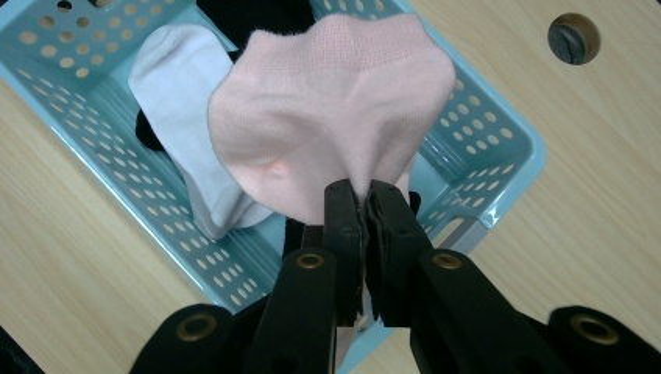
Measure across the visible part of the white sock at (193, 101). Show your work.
Real span ≈ 17.9 cm
Edges: (158, 28), (252, 223)
Span in pixels = √((252 − 158)² + (223 − 28)²) = 216 px
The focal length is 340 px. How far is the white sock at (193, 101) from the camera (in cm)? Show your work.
Distance from the camera = focal length × real span / span in pixels = 340 × 17.9 / 216 = 28.2 cm
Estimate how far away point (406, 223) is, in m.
0.081
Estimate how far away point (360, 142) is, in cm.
10.3
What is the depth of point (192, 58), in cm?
28.1
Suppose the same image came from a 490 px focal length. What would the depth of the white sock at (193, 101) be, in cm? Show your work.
Distance from the camera = focal length × real span / span in pixels = 490 × 17.9 / 216 = 40.6 cm
